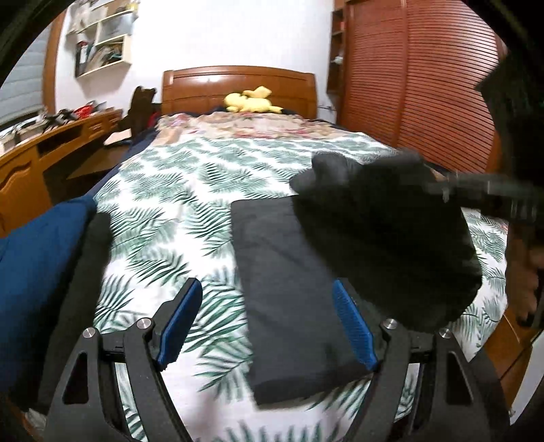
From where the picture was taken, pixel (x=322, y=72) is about 151.5 centimeters away.
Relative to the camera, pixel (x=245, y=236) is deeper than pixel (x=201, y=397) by 16.7 centimeters.
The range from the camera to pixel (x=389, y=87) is 91.1 centimeters.
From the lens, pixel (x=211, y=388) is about 12.1 centimeters away.
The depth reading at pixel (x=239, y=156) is 62.3 centimeters.
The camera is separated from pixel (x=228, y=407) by 11.0 centimeters.
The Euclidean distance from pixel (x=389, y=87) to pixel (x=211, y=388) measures 149.2 centimeters.
